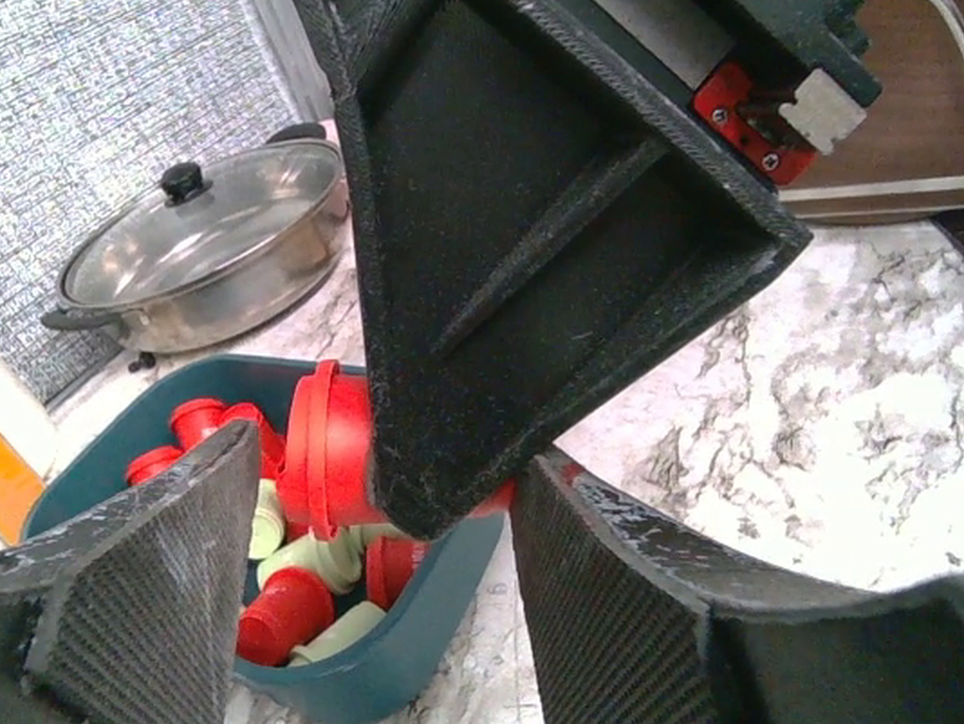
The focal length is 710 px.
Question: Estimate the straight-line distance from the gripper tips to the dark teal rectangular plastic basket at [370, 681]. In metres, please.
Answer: approximately 0.153 metres

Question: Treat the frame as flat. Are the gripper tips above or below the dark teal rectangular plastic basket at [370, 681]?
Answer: above

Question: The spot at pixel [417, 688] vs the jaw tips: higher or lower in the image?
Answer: lower

